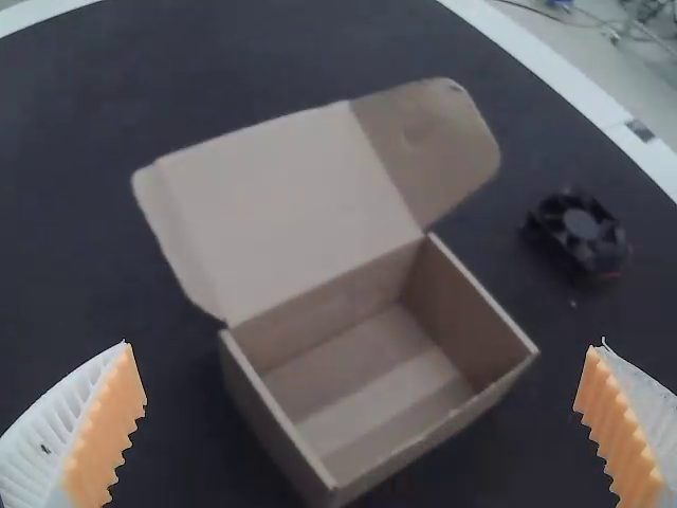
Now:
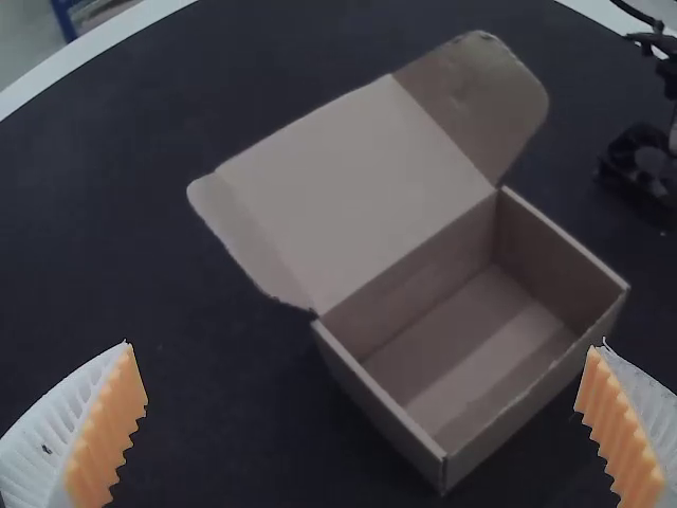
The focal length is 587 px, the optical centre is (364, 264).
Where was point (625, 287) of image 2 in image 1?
[534, 351]
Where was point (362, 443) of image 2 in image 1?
[250, 455]
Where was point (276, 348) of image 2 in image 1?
[178, 346]
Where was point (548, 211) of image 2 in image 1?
[464, 261]
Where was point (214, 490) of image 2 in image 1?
hidden
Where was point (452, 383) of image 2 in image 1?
[344, 412]
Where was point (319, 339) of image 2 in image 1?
[224, 348]
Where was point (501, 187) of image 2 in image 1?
[429, 234]
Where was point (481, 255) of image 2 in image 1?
[393, 293]
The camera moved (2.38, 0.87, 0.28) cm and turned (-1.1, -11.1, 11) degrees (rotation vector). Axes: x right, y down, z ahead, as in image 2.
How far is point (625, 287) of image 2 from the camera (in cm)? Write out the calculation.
Same point in image 1: (534, 351)
Lens distortion: too large to triangulate
Estimated depth ≈ 35.0 cm
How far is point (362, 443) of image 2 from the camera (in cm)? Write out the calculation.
Same point in image 1: (250, 455)
Lens distortion: too large to triangulate
Estimated depth ≈ 40.7 cm
